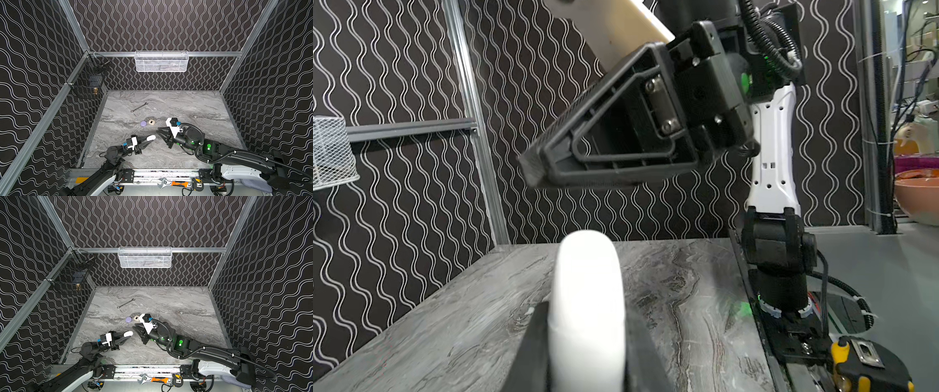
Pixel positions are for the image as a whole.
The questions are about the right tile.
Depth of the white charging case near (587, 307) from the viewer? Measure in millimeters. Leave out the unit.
73
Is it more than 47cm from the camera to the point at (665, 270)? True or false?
true
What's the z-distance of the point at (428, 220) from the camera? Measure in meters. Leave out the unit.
0.717
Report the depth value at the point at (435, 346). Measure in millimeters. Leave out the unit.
507
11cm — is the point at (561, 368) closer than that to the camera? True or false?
true
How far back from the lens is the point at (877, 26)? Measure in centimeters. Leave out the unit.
57.0
